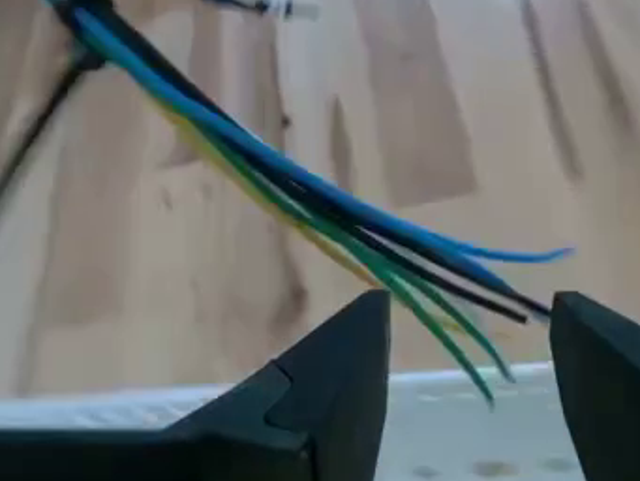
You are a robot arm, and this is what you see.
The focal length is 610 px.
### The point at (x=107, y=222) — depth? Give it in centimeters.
Roughly 33.8 cm from the viewpoint.

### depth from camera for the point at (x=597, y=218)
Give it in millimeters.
It's roughly 263 mm from the lens.

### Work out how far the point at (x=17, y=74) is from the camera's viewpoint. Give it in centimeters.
Roughly 41.9 cm from the viewpoint.

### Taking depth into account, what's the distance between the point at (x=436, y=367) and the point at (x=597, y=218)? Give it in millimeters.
Best guess: 101 mm.

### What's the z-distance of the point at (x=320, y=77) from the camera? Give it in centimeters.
Roughly 34.9 cm.

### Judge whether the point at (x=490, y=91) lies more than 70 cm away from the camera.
No.

